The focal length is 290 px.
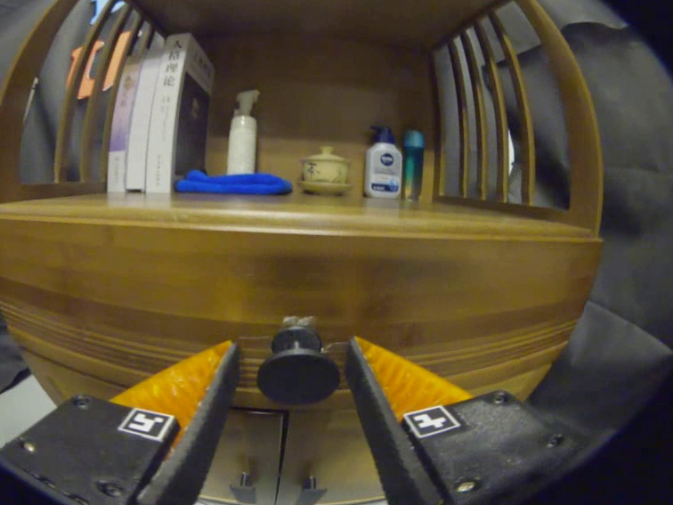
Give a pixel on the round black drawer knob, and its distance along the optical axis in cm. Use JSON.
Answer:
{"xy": [298, 371], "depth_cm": 11.5}

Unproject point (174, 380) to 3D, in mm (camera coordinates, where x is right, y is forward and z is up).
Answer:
(-62, 91, -62)

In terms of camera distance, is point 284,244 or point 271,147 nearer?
point 284,244

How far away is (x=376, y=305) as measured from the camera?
151mm

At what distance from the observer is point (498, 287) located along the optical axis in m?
0.170

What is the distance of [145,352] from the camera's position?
140 mm

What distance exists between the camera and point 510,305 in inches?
7.01

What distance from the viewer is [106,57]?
0.211 meters

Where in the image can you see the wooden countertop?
[285,214]

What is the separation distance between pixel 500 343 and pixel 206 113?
59.3 centimetres

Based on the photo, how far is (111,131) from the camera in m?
0.284

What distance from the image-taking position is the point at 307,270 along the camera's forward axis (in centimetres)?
14.0

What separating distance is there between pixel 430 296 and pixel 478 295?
0.040 meters

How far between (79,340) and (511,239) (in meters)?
0.306

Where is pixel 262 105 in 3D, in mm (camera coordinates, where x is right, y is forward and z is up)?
(-140, 488, 336)

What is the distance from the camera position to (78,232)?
11.5 cm

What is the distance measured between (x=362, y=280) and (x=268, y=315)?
0.053 m

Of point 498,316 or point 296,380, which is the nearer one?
point 296,380

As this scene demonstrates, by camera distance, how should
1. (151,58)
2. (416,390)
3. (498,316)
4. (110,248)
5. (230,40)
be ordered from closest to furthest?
(416,390) < (110,248) < (498,316) < (151,58) < (230,40)
